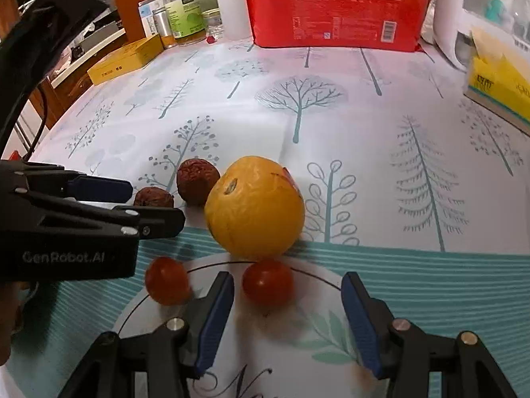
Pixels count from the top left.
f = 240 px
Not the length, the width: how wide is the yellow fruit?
51 mm.

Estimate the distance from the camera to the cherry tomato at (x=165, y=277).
119 mm.

